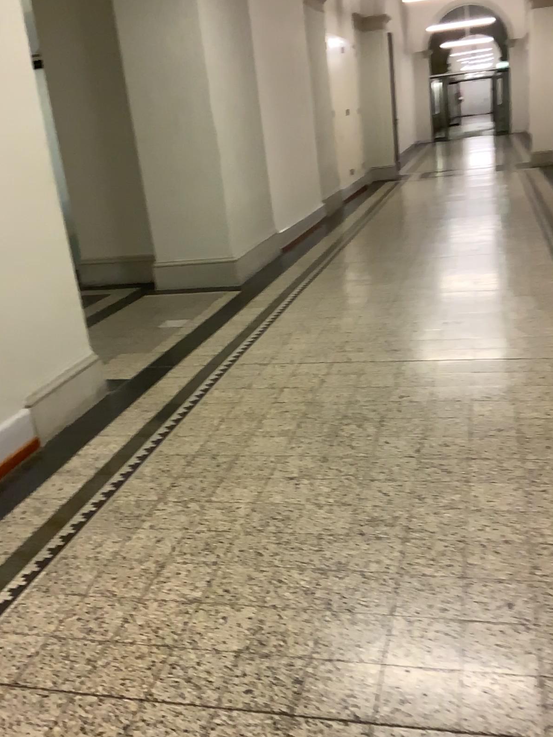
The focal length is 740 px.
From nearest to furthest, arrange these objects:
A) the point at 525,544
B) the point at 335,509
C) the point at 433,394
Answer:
the point at 525,544, the point at 335,509, the point at 433,394

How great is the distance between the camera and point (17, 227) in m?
3.52

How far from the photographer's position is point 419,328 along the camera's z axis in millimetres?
4705

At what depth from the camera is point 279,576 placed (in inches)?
95.1

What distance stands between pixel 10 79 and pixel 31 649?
2.50m

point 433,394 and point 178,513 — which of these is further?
point 433,394

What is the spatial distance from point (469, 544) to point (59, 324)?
2.39 m

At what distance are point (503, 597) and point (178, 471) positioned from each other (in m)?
1.53

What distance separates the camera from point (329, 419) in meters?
3.56

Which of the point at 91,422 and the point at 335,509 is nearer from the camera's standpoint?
the point at 335,509

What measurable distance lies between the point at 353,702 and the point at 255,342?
10.3ft

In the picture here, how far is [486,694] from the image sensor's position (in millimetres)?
1838

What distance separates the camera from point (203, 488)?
3051mm

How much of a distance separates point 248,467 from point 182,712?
4.40 ft

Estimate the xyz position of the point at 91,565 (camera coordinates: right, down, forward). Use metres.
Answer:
(-0.63, 0.68, 2.60)

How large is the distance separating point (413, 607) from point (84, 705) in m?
0.94

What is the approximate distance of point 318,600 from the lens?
2.27 meters

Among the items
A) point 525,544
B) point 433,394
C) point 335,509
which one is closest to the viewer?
point 525,544

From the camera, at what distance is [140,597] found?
240 cm

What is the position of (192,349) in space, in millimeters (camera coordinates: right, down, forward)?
(-545, -127, 4867)

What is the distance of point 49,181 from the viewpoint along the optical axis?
12.4ft

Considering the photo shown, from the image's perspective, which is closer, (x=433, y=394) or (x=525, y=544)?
(x=525, y=544)

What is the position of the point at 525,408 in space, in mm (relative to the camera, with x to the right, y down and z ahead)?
(1140, 184, 3399)
